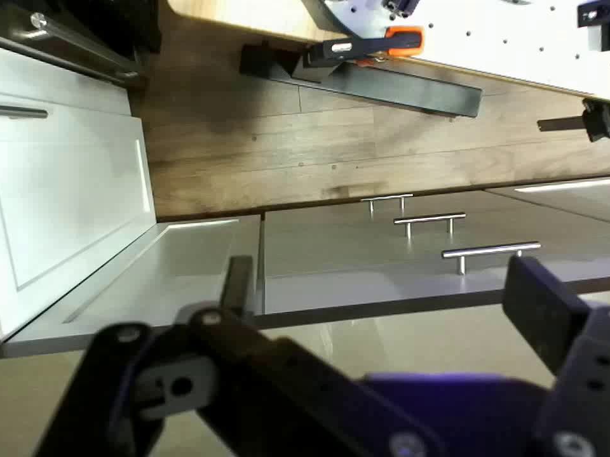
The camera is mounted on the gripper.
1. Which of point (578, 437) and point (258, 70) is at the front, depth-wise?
Point (578, 437).
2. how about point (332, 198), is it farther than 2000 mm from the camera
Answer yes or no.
No.
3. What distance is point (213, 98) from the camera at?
1355 mm.
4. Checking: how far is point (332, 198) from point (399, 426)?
1383 mm.
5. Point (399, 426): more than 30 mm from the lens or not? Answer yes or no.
Yes.
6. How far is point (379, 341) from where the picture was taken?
493 mm.
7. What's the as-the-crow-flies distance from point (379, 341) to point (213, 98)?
1054 mm.
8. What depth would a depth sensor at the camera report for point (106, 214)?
912 mm.
